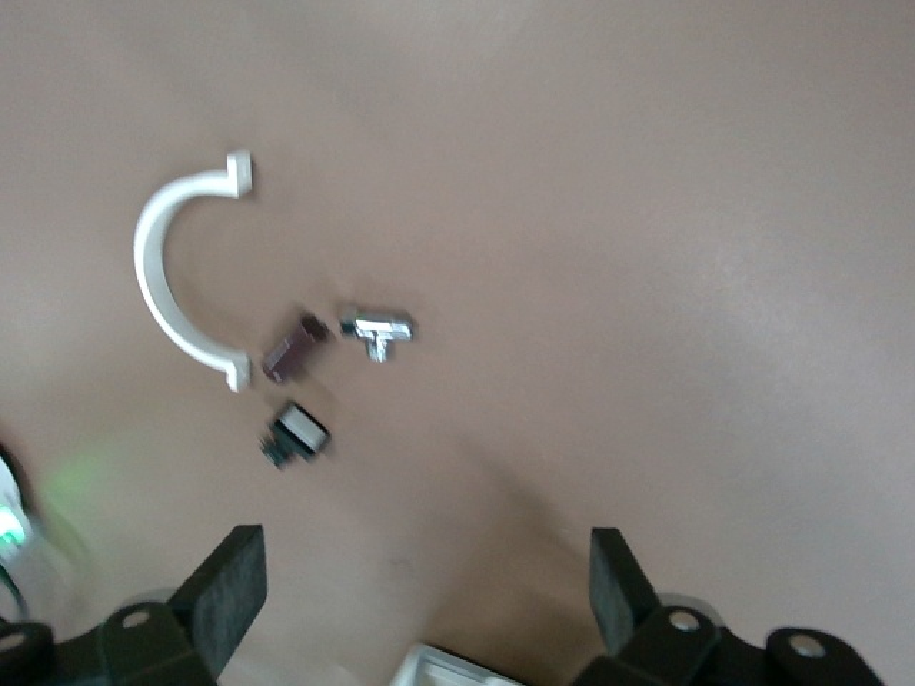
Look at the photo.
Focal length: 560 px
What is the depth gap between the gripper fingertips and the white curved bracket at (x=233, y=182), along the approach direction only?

27.0 cm

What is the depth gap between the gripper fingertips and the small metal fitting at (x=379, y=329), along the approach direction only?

29.6 cm

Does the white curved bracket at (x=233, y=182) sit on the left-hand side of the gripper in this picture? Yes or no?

yes

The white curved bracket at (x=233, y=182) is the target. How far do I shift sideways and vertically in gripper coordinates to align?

left 16.4 cm, then up 16.6 cm

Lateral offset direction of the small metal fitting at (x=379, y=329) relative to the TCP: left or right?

left

